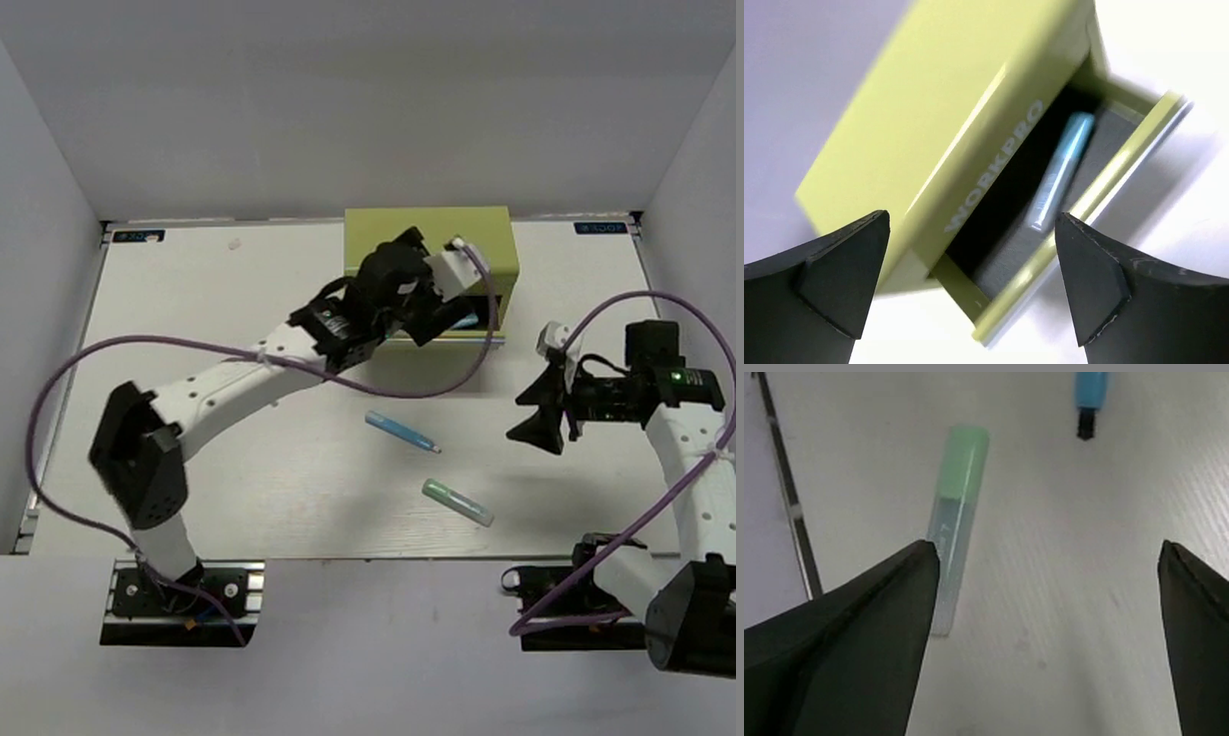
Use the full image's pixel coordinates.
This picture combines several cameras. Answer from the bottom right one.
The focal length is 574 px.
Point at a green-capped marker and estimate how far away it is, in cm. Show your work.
Pixel: (954, 514)
Endpoints: (929, 526), (969, 534)
Span in the image = √((969 - 929)² + (534 - 526)²) = 41 px
True span ≈ 2.4 cm
Distance = focal length · true span / span in the image = 574 · 2.4 / 41 = 33.6 cm
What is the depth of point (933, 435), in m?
0.342
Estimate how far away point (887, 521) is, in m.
0.334
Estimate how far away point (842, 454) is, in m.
0.348
